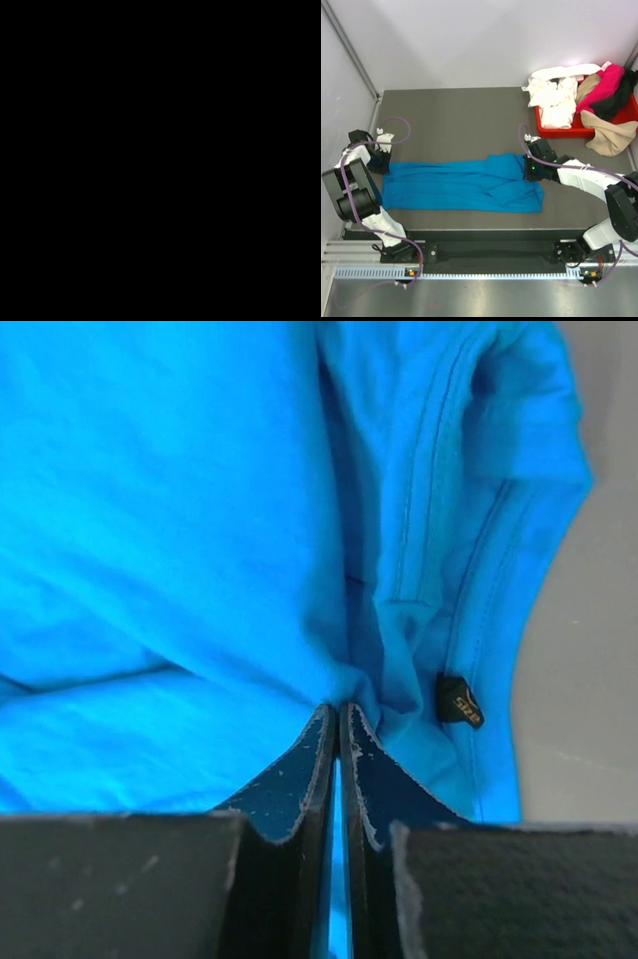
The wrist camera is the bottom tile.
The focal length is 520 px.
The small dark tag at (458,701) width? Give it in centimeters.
~1.3 centimeters
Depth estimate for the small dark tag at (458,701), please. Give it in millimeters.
~171 millimeters
